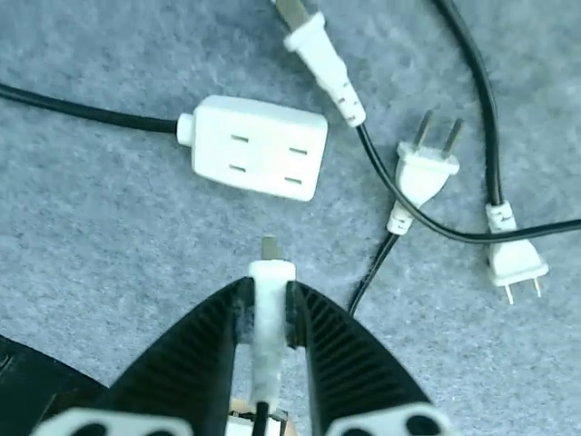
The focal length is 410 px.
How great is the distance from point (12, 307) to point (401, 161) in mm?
225

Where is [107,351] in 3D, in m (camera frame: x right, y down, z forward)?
(-0.116, 0.079, 0.246)

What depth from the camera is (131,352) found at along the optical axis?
9.67 inches

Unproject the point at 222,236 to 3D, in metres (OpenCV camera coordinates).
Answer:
(-0.038, 0.009, 0.198)

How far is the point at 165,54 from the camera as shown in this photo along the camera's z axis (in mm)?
155

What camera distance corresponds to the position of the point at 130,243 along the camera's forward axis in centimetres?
20.2

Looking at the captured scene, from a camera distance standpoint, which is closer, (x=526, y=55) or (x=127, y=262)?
(x=526, y=55)

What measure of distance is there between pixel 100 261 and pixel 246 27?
0.137 metres

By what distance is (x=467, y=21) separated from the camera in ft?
0.474

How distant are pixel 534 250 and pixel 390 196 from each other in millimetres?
69

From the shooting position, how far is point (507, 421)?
26.7cm

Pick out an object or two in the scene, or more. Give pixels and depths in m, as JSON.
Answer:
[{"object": "white two-prong plug", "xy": [270, 269], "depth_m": 0.131}, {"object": "white outlet block", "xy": [259, 148], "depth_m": 0.155}]

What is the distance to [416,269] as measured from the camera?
0.203m

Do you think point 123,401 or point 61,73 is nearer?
point 123,401

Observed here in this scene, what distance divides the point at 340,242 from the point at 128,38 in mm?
122

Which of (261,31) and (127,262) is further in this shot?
(127,262)

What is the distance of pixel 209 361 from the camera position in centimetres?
9.4

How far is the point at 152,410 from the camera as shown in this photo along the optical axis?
0.259 ft
